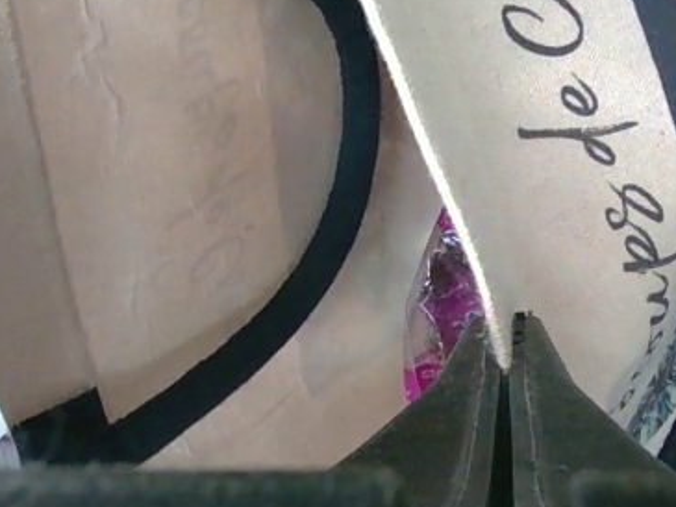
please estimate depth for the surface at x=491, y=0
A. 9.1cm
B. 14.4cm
B. 14.4cm
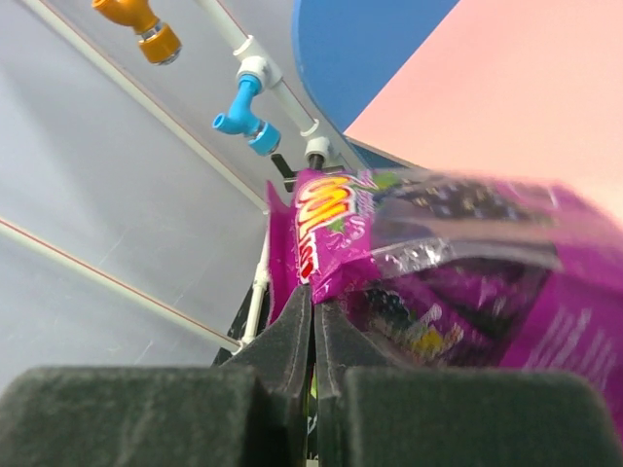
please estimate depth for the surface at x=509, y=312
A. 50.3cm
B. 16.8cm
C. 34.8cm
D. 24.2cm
B. 16.8cm
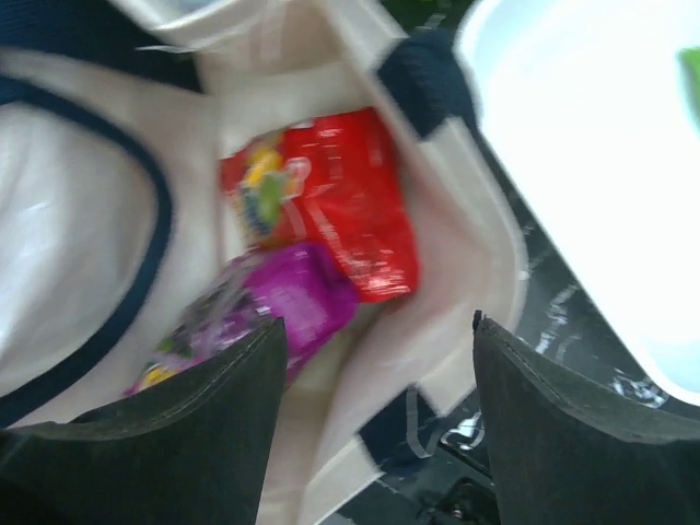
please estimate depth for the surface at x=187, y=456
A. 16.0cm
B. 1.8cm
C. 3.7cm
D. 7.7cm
D. 7.7cm
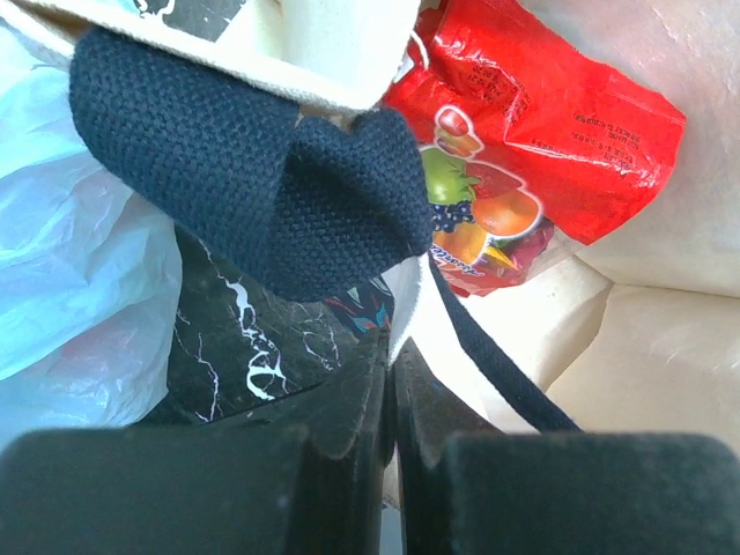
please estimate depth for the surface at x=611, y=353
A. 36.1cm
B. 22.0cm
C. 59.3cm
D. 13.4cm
A. 36.1cm
